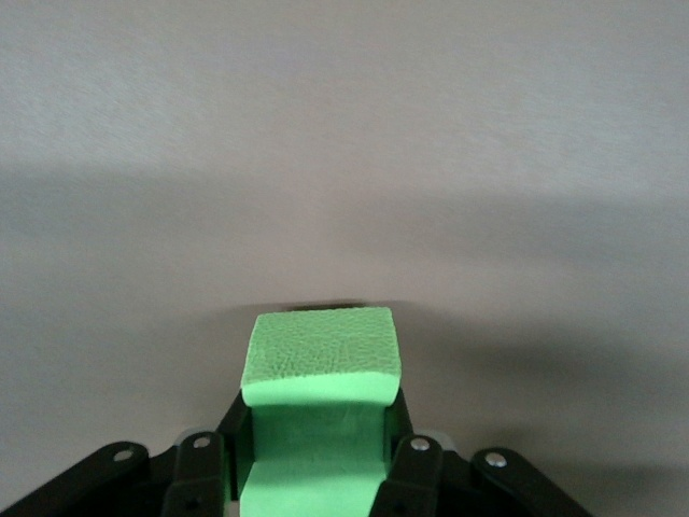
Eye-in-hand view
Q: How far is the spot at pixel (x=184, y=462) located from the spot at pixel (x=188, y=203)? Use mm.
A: 124
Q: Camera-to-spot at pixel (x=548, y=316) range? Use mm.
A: 214
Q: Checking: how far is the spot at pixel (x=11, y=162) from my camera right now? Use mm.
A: 187
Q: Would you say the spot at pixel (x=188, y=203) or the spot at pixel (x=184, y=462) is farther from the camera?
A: spot at pixel (x=188, y=203)
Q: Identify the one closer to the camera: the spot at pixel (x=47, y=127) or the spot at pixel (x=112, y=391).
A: spot at pixel (x=47, y=127)
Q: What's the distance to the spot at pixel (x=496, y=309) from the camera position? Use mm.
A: 213
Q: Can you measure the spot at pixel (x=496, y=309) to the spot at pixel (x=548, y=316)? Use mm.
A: 28
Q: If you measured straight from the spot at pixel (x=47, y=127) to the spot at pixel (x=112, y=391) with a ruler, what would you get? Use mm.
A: 131
